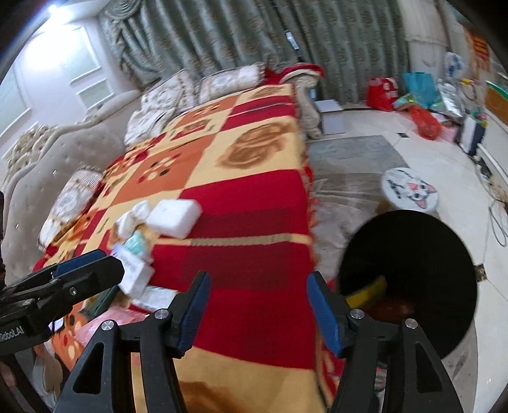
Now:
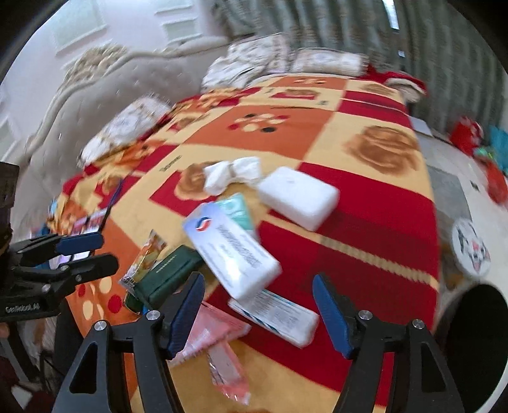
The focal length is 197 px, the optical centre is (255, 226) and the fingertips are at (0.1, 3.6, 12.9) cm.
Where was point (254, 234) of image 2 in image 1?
[143, 255]
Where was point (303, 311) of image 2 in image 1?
[167, 291]
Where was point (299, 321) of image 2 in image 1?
[167, 298]
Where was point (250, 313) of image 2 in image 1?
[142, 303]
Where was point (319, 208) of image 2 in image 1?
[180, 220]
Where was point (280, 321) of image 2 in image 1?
[156, 302]
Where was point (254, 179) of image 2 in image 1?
[146, 217]
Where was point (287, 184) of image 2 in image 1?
[161, 212]
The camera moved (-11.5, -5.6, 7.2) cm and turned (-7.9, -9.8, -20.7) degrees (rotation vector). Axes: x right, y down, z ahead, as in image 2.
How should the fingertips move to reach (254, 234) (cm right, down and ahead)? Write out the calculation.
Same point in image 1: (143, 255)
Lens distortion: too large to triangulate
Depth: about 20.6 cm
Right of the camera = (x - centre x) * depth / focal length = (254 - 255) * 20.6 / 197 = -0.1 cm
Down from the camera = (y - centre y) * depth / focal length = (234 - 226) * 20.6 / 197 = 0.8 cm
Offset = (right, down, depth) - fingertips = (-0.1, 0.8, 20.6) - (0.1, 3.6, 12.9) = (-0.2, -2.8, 7.7) cm
Between the fingers? no
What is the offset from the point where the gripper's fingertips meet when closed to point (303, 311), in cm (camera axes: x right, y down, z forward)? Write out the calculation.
Same point in image 1: (167, 291)
Lens distortion: too large to triangulate
Depth: about 14.2 cm
Right of the camera: about 3.8 cm
Down from the camera: about 6.8 cm
Offset = (right, down, depth) - fingertips = (3.8, 6.8, 14.2) - (0.1, 3.6, 12.9) = (3.7, 3.2, 1.3) cm
Between the fingers? no
